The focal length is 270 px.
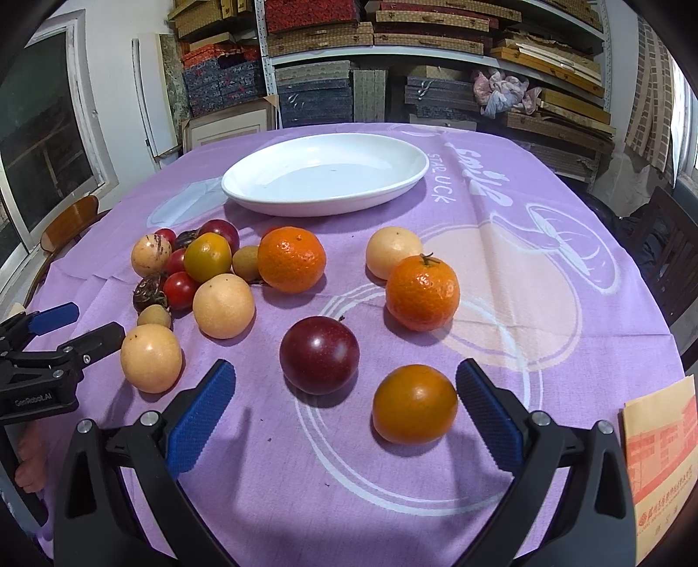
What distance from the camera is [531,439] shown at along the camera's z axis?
55 millimetres

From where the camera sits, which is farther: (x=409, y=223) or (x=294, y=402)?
(x=409, y=223)

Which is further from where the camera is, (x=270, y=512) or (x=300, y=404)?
(x=300, y=404)

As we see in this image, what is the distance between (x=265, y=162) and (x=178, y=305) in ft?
0.908

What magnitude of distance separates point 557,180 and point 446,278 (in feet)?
1.451

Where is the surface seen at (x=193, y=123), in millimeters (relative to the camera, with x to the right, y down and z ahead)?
(-902, -981, 1187)

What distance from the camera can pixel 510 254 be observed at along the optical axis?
8.17 inches

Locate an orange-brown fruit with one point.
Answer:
(414,403)

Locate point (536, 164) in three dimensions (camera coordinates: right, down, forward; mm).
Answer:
(399, -257, 407)

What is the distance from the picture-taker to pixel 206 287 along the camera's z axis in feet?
0.522

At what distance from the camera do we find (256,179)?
33.6 cm

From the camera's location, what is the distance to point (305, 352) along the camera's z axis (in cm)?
12.2

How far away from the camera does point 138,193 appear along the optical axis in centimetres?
45.7

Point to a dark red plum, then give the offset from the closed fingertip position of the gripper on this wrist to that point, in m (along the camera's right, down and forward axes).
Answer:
(319, 355), offset (-0.012, -0.005, -0.008)

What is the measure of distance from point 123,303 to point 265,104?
1350 millimetres

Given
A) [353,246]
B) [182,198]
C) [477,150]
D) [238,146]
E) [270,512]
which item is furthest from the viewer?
[238,146]

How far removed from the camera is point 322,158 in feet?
1.241

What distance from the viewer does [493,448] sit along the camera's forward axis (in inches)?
2.69

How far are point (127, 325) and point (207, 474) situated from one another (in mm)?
156

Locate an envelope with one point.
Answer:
(663,470)
